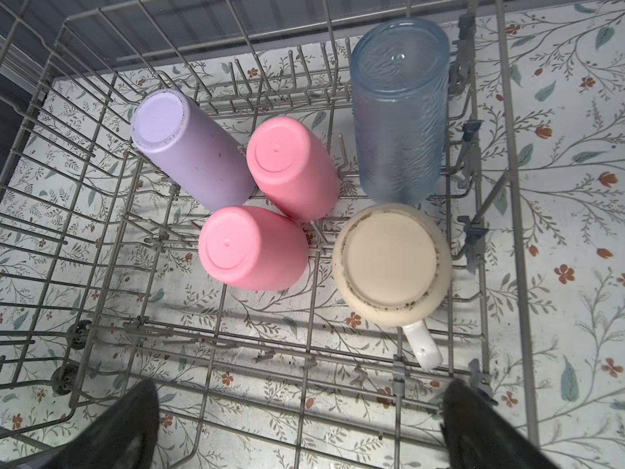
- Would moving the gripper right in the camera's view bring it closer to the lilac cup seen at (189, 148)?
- no
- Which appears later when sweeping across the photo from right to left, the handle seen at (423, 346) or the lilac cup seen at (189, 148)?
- the lilac cup
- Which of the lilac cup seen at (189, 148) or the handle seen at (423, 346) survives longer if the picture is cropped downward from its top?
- the handle
